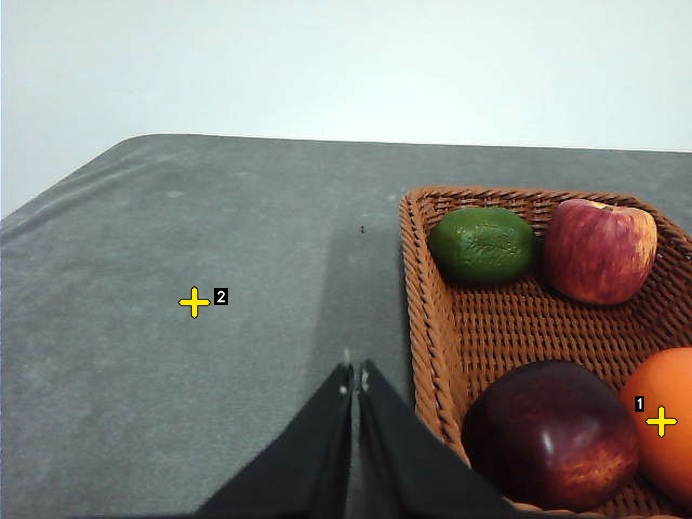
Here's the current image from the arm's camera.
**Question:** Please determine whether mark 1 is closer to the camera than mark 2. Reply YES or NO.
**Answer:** YES.

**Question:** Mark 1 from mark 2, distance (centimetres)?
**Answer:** Around 29.9 centimetres.

